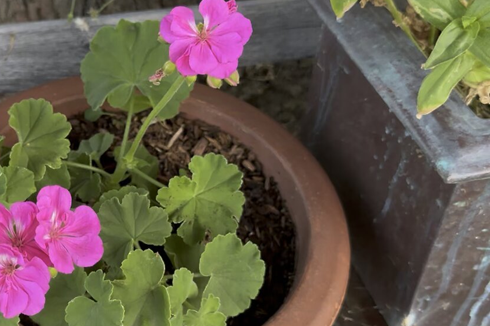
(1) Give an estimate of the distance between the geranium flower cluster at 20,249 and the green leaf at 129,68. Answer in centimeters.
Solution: 19.6 cm.
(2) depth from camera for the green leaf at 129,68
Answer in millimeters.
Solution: 741 mm.
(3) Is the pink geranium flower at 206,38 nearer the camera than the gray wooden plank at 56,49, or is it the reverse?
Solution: The pink geranium flower.
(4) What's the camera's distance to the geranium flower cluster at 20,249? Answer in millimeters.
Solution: 599 mm.
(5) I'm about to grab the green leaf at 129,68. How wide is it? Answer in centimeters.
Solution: 7.4 cm.
